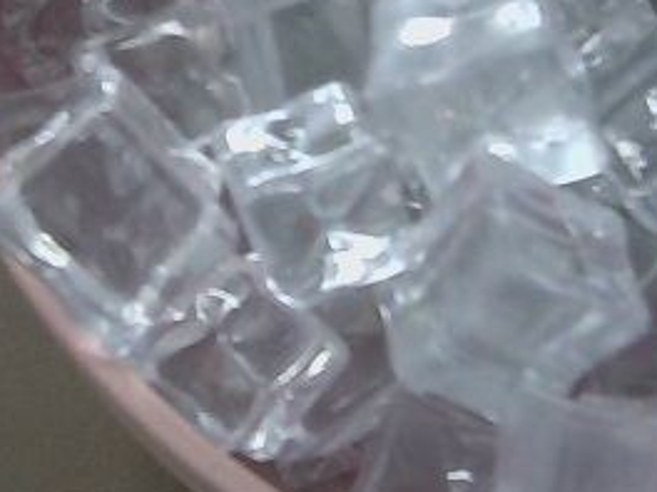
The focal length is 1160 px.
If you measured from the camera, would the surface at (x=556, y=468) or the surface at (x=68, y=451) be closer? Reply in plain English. the surface at (x=556, y=468)
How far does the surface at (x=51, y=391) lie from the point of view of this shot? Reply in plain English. Approximately 22.6cm.
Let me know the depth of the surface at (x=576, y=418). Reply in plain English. Roughly 13.8cm.
